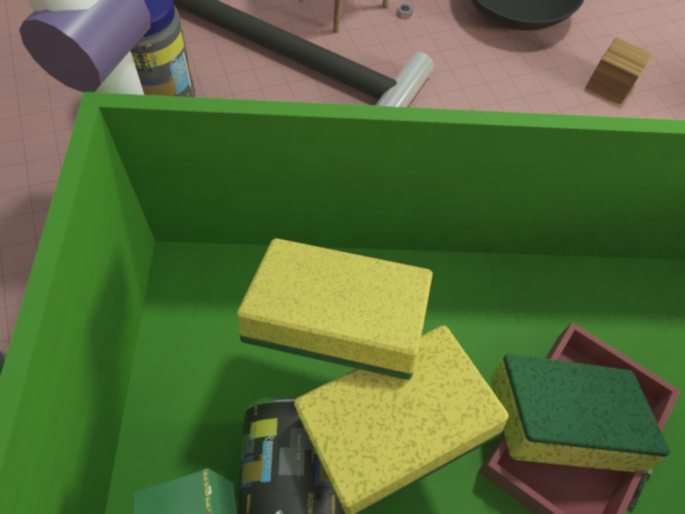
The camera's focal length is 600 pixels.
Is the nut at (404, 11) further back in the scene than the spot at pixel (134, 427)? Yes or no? yes
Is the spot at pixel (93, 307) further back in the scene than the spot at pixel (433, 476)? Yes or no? no
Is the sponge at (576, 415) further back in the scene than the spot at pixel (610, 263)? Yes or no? no
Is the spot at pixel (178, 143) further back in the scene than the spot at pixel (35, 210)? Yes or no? no
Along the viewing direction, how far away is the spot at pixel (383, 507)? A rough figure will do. 430 mm
